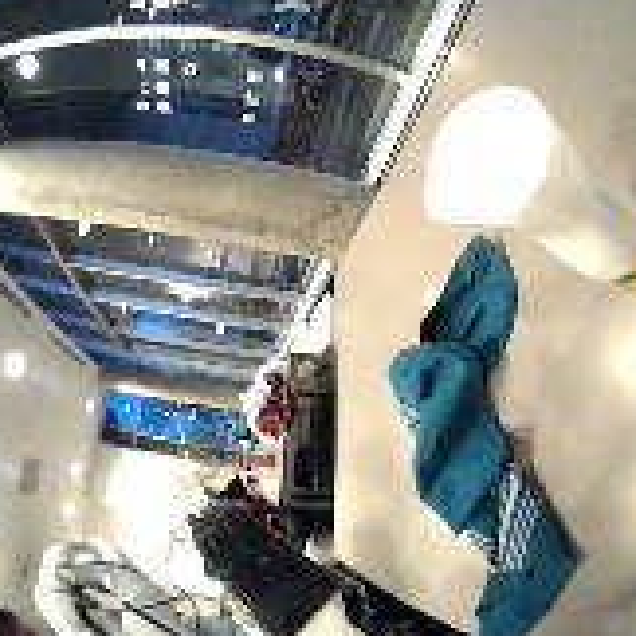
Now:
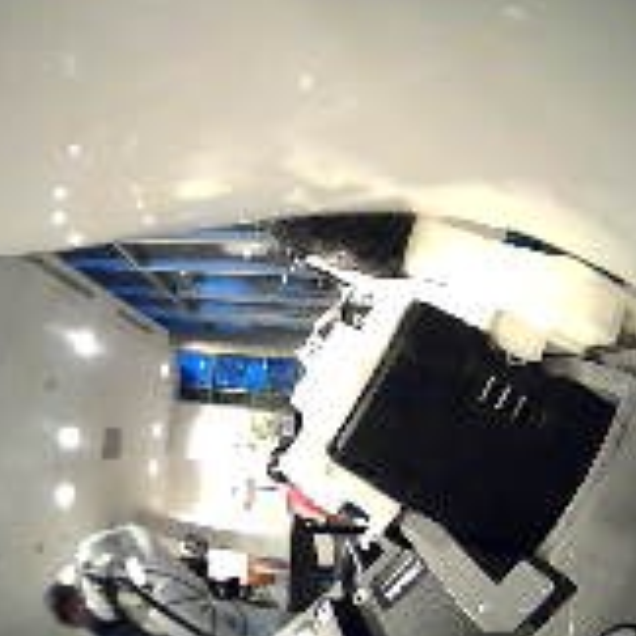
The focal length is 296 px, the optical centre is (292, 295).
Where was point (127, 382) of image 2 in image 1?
[52, 414]
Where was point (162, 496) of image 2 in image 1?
[78, 540]
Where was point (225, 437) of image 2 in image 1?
[145, 485]
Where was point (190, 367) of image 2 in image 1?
[115, 408]
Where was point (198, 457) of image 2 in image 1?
[115, 503]
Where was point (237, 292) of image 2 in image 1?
[173, 336]
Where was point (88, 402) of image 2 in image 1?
[11, 427]
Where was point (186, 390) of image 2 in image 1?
[109, 432]
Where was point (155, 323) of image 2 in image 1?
[86, 357]
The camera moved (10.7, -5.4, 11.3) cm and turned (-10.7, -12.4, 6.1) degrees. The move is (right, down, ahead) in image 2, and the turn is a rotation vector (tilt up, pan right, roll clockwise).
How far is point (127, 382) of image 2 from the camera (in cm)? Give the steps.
Same point in image 1: (52, 414)
Lens distortion: too large to triangulate
Estimated depth: about 499.2 cm
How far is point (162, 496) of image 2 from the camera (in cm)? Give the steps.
Same point in image 1: (78, 540)
Lens distortion: too large to triangulate
Estimated depth: about 518.3 cm
